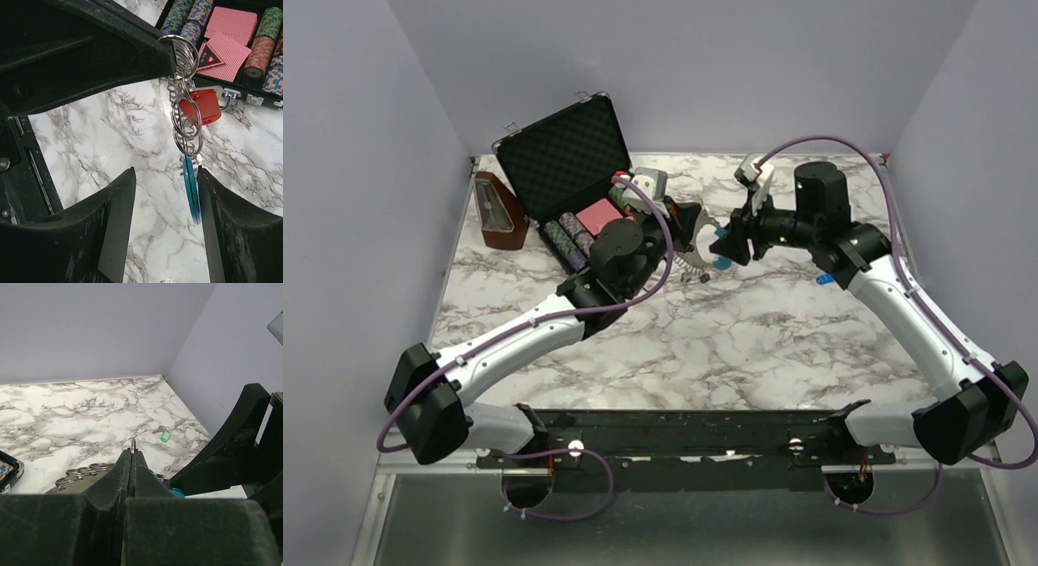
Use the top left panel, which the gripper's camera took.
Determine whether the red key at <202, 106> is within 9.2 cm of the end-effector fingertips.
Yes

